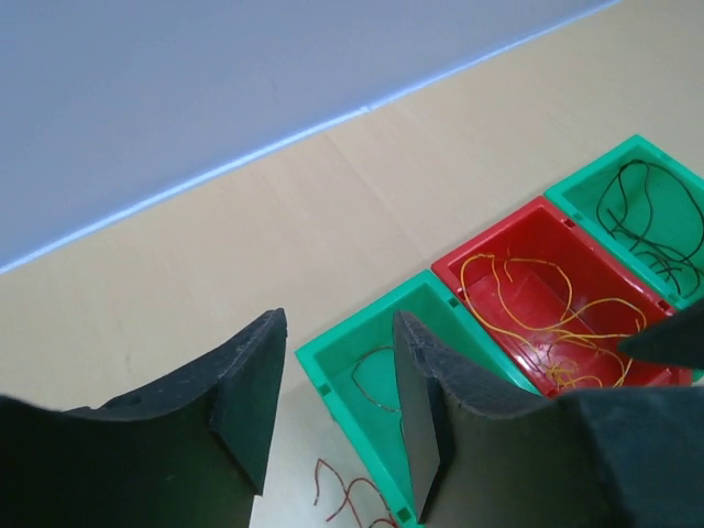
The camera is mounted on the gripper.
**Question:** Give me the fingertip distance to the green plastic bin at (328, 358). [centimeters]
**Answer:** 17.9

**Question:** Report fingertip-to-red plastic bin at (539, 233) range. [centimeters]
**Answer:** 27.8

